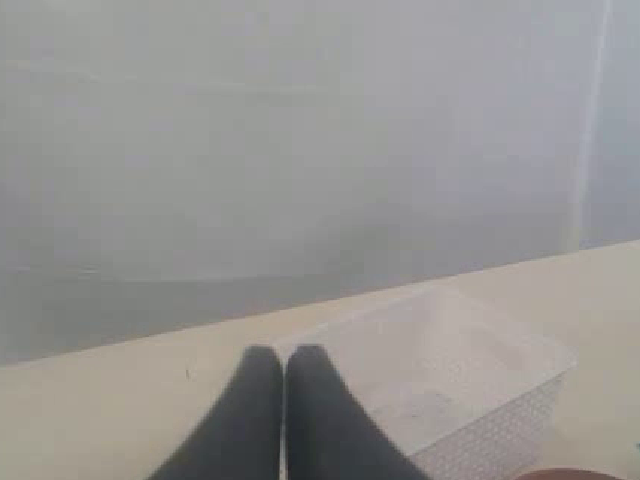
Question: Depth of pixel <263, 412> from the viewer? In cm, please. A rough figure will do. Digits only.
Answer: 9

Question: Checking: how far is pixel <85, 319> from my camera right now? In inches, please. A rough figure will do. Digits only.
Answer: 37

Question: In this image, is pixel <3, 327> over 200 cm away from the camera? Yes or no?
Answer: No.

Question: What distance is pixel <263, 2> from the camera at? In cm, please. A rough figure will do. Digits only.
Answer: 88

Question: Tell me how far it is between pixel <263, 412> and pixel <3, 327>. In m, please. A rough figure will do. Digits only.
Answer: 0.90

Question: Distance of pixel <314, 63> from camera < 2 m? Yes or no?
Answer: Yes.

